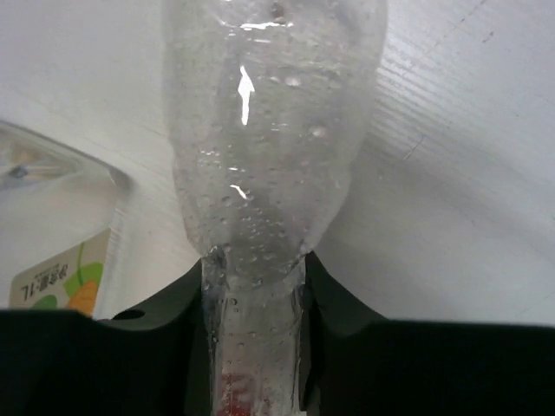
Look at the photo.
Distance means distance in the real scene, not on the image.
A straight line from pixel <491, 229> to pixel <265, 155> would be 9.9 cm long.
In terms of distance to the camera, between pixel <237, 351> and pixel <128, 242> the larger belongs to pixel <128, 242>.
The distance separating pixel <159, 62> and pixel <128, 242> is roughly 8.6 cm.
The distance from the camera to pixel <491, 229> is 14.0 cm.
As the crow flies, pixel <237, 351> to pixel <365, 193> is 8.0 cm.
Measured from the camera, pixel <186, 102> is 14.1 cm away.
